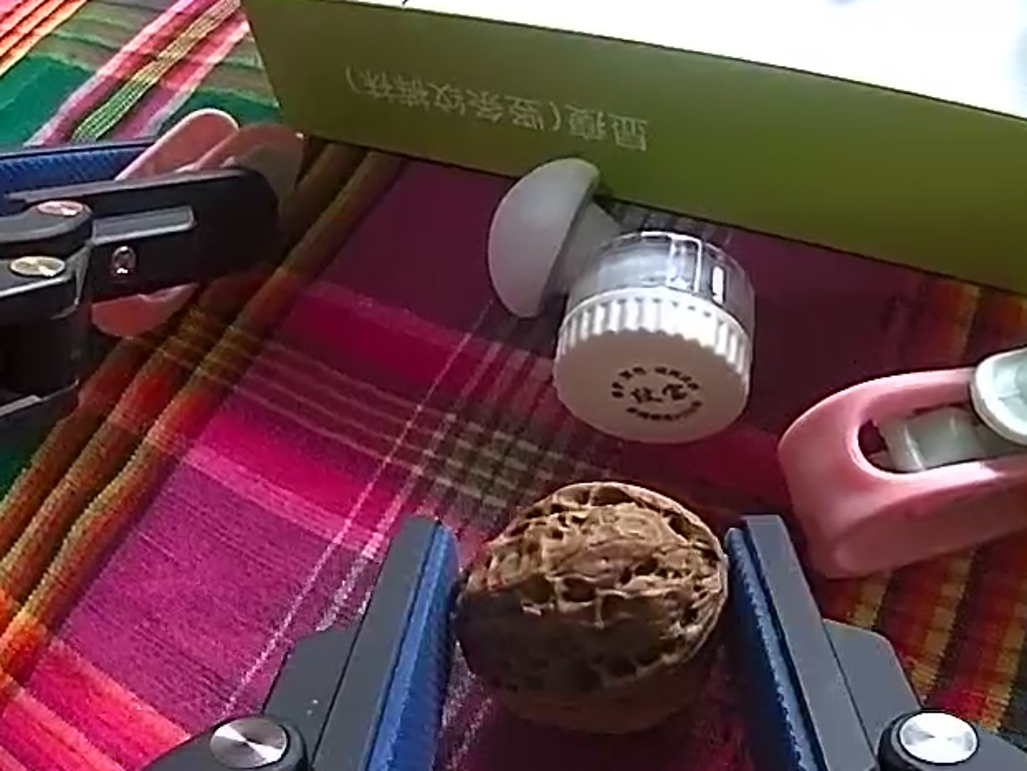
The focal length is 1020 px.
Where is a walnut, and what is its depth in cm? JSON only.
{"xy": [594, 624], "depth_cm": 10.3}
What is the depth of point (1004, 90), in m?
0.19
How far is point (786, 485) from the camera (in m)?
0.14
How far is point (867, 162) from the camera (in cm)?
14.7
